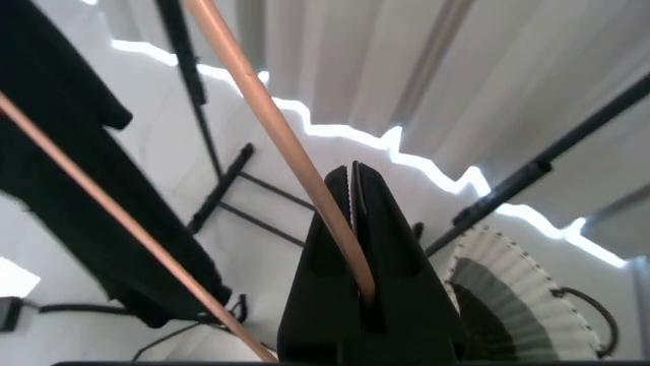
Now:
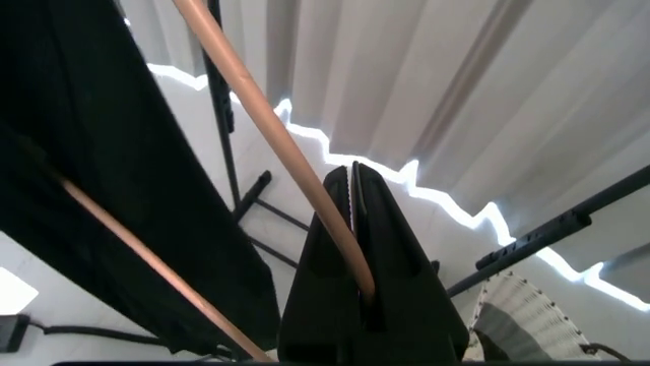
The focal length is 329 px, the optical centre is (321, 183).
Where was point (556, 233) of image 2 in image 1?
[521, 182]
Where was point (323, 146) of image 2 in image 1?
[304, 118]
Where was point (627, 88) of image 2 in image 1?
[594, 38]
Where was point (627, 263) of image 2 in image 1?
[605, 218]
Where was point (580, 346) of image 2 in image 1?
[550, 291]
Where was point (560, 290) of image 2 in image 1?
[540, 247]
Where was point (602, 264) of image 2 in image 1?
[583, 220]
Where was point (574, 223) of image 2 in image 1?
[536, 170]
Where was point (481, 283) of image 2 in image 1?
[457, 238]
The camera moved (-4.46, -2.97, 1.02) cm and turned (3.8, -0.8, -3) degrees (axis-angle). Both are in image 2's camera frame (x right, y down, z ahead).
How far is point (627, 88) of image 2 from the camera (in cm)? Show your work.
Same point in image 1: (594, 38)
Lens distortion: too large to triangulate
Depth ≈ 68.8 cm
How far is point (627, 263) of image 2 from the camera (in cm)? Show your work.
Same point in image 1: (605, 218)
Lens distortion: too large to triangulate
Depth ≈ 104.4 cm
